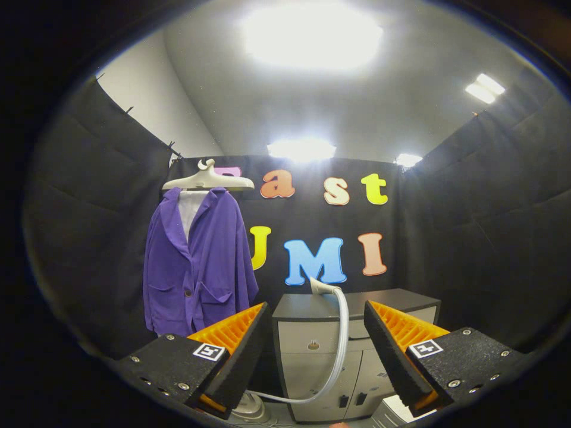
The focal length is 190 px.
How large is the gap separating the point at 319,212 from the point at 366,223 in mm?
306

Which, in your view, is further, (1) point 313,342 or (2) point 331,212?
(2) point 331,212

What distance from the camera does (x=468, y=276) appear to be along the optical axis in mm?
520

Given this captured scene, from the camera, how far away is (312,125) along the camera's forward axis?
2.72m

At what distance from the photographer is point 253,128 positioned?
2.91m

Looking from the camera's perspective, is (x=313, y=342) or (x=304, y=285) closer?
(x=313, y=342)

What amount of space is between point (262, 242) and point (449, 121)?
10.296ft

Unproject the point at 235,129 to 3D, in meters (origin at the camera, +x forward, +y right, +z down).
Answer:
(2.957, -0.901, -1.635)

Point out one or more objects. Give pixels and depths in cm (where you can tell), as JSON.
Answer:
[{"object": "low grey cabinet", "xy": [398, 301], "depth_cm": 50.6}, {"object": "purple jacket", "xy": [197, 261], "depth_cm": 52.5}, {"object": "pale hanger", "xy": [207, 179]}]

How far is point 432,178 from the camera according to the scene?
854mm

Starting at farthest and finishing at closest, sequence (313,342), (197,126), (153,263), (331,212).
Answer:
(197,126) → (331,212) → (153,263) → (313,342)

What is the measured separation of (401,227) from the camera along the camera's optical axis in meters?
1.03

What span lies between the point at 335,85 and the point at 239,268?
2.46 metres

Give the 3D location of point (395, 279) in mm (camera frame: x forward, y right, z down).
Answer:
(960, 642, 450)

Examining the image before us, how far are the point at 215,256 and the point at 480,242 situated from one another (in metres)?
1.02

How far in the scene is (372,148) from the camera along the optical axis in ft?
9.92

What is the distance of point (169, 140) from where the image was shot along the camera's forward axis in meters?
1.85

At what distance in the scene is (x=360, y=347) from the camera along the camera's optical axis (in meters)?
0.39
